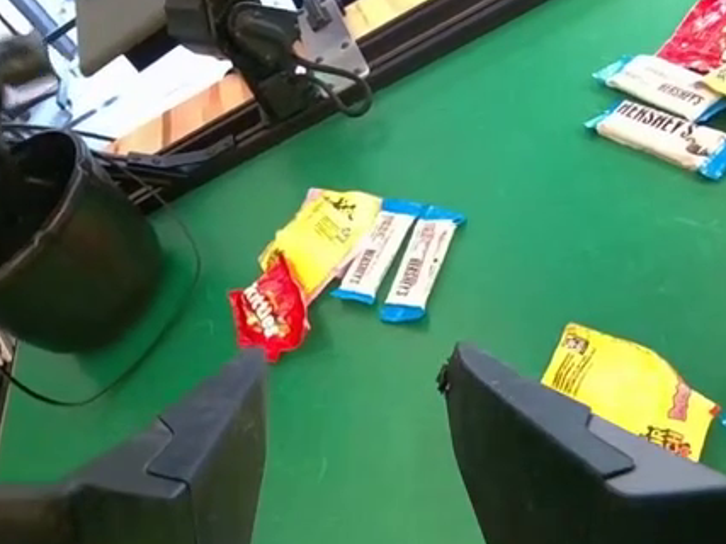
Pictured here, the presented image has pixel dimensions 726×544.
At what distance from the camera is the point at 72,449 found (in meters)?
0.428

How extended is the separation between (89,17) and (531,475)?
96.3 centimetres

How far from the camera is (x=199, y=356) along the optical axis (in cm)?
43.3

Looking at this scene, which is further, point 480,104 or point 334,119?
point 334,119

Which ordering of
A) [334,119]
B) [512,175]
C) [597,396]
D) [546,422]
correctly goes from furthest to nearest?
[334,119], [512,175], [597,396], [546,422]

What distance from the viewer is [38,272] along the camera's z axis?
376mm

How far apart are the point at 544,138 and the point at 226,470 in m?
0.406

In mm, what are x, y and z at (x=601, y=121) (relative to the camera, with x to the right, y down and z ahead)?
(165, -105, 402)

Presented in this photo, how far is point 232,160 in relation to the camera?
55.3 cm

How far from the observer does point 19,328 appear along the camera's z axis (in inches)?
16.05

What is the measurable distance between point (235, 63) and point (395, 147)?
16.2 centimetres

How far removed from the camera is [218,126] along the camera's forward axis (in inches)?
22.99

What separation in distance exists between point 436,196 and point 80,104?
3060 mm

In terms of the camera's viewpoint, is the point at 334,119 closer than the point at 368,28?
Yes

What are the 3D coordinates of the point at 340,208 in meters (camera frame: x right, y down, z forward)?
(-0.019, -0.051, 0.445)

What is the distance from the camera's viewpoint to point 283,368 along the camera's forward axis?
1.298ft

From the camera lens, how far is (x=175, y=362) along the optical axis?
43.8 centimetres

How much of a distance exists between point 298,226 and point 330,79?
0.569 ft

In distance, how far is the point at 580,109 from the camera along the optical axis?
42.6cm

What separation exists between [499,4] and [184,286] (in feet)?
1.257

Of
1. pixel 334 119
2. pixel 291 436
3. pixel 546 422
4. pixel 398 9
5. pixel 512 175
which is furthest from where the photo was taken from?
pixel 398 9

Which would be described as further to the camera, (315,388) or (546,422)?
(315,388)

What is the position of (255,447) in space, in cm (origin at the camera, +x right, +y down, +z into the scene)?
(-1.7, 2.8, 8.5)
